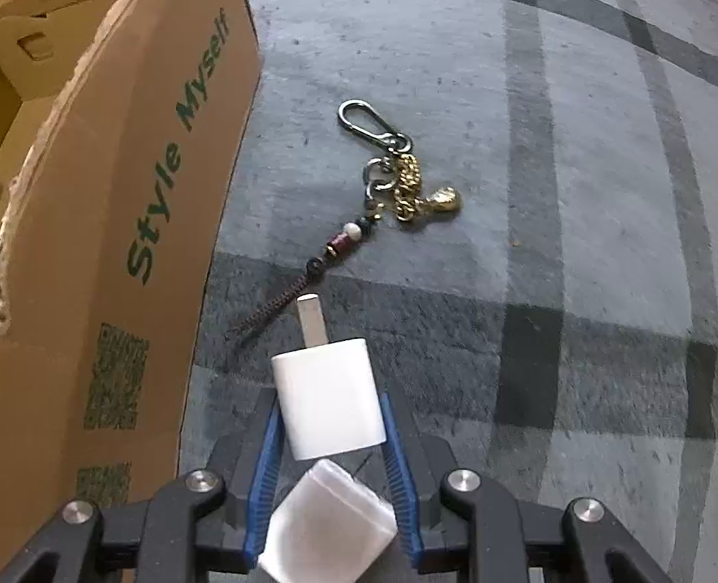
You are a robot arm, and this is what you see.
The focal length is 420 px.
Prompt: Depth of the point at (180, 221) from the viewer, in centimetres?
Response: 15.0

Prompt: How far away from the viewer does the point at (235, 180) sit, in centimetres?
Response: 20.1

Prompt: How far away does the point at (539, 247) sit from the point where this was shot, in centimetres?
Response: 19.1

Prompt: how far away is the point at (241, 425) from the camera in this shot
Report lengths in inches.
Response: 6.6

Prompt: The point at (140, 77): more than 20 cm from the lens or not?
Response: Nope.

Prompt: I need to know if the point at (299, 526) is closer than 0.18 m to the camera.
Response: Yep.

